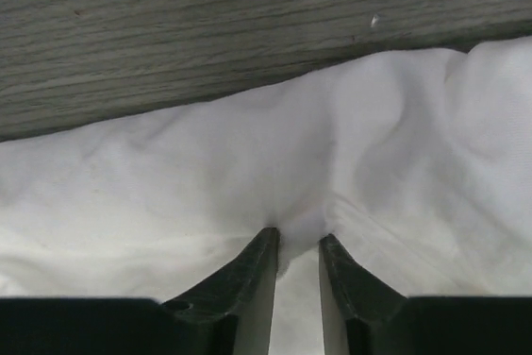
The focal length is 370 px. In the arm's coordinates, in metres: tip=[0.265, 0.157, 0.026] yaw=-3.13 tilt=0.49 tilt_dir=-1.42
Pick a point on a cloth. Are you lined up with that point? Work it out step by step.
Cloth: pixel (451, 166)
Going straight down, the gripper lands at: (296, 241)
Error right in the picture ≈ 0.049 m
Error up in the picture ≈ 0.039 m
Picture right, in the arm's axes = (cos(yaw), sin(yaw)) = (cos(-3.13), sin(-3.13)) = (-1.000, -0.012)
Picture up, in the arm's axes = (-sin(yaw), cos(yaw)) = (0.012, -1.000)
Move = error right * picture right + error up * picture up = 0.049 * (-1.000, -0.012) + 0.039 * (0.012, -1.000) = (-0.049, -0.040) m
Target = tip + move = (0.265, 0.157) + (-0.049, -0.040) = (0.216, 0.117) m
Length of the move = sqrt((-0.049)^2 + (-0.040)^2) = 0.063 m
Lined up (within 0.02 m)? 0.063 >= 0.02, so no
